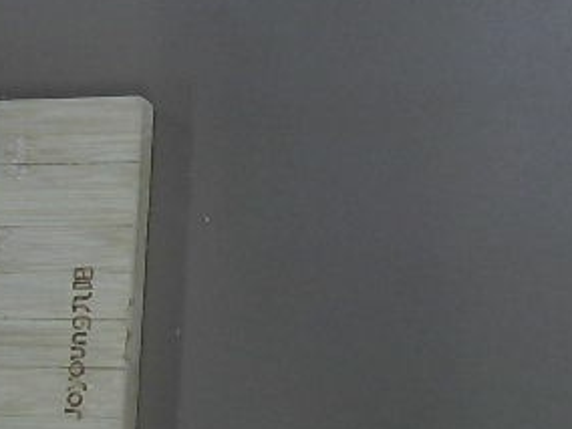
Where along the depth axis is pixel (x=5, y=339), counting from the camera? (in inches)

The camera depth at pixel (x=5, y=339) is 17.5 inches.

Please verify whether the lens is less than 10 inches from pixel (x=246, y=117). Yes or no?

No

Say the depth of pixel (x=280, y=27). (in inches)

The distance between the lens and pixel (x=280, y=27) is 18.2 inches.

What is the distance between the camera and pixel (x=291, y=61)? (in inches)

The depth of pixel (x=291, y=61) is 18.0 inches.

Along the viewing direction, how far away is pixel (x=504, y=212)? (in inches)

Pixel (x=504, y=212) is at a depth of 16.4 inches.

